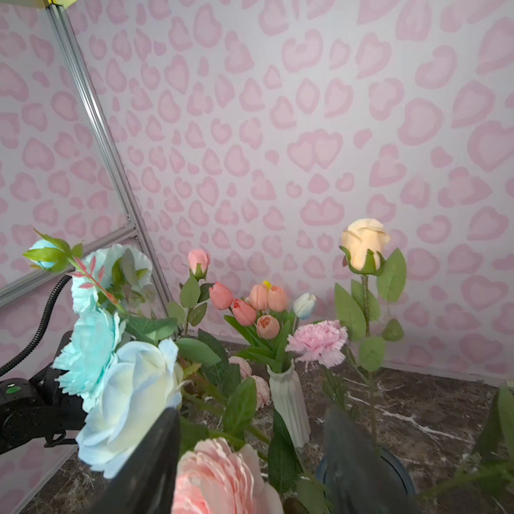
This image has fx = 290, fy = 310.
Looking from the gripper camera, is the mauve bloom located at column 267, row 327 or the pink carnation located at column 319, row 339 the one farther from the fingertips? The mauve bloom
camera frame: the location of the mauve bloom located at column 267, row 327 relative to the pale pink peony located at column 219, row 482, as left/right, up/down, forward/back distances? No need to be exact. 4 cm right / 3 cm up / 26 cm forward
